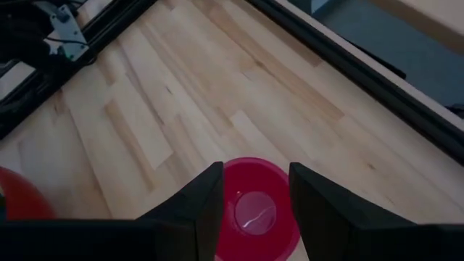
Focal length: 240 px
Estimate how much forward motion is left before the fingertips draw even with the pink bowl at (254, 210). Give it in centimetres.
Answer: 13.6 centimetres
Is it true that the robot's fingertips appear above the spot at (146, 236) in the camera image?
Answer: yes
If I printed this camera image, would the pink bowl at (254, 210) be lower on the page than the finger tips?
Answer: yes
